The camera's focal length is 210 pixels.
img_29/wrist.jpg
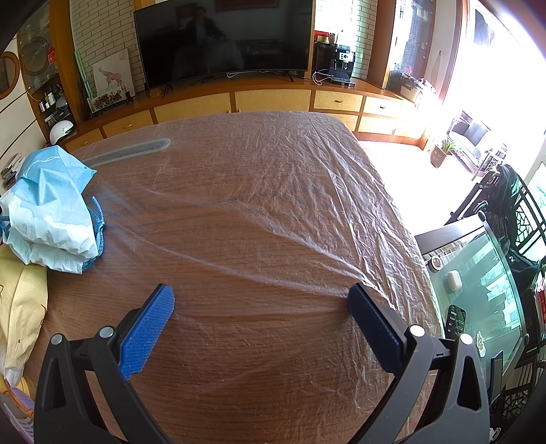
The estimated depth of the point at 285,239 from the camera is 13.7cm.
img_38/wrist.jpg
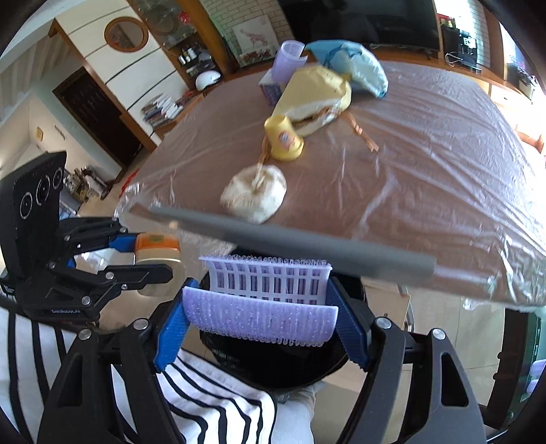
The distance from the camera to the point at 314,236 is 14.5cm.
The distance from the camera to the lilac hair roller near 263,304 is 8.1cm.
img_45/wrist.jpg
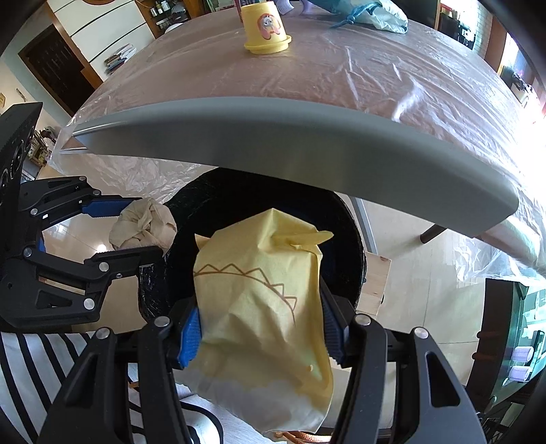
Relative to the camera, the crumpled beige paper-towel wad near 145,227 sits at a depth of 12.3cm.
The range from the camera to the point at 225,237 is 10.3cm.
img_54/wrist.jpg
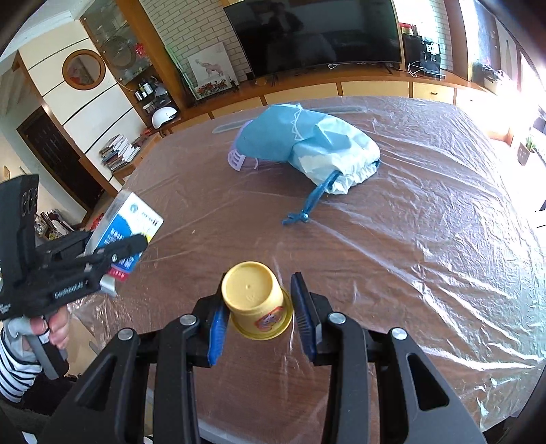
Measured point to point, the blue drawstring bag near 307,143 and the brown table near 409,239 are 11.5cm apart.
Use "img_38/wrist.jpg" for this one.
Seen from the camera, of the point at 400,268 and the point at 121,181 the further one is the point at 121,181.
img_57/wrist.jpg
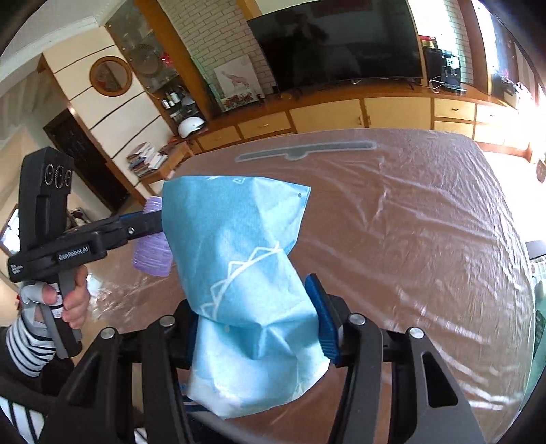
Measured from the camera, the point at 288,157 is 34.9cm away.
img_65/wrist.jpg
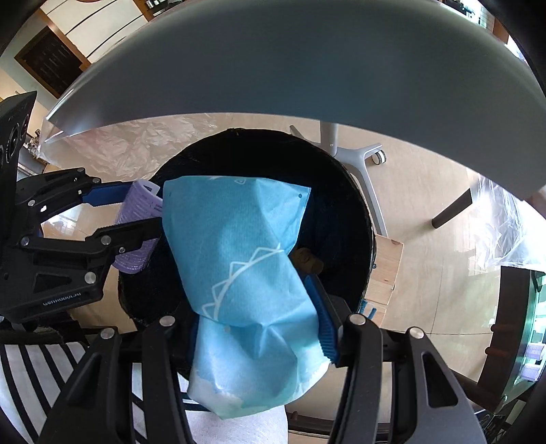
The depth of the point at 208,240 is 8.6cm.
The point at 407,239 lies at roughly 80.2cm from the camera.
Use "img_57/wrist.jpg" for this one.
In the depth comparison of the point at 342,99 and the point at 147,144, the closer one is the point at 342,99.
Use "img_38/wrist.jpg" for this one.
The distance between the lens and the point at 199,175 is 27.2cm.
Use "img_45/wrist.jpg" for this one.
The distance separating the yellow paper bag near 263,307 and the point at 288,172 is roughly 6.1cm.
